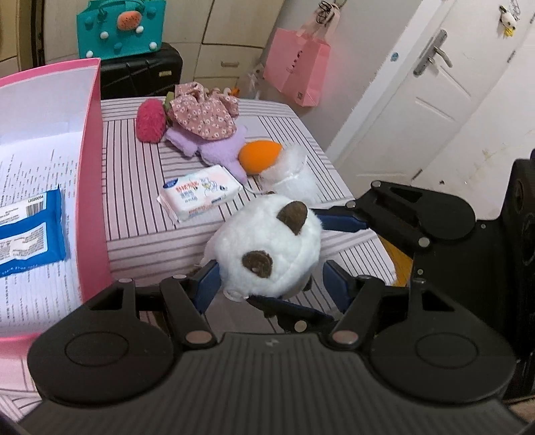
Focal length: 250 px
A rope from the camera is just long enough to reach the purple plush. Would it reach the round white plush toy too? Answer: yes
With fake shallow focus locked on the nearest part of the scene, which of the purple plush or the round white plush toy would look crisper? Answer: the round white plush toy
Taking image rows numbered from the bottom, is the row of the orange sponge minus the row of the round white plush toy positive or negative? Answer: positive
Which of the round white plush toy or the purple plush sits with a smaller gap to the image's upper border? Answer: the purple plush
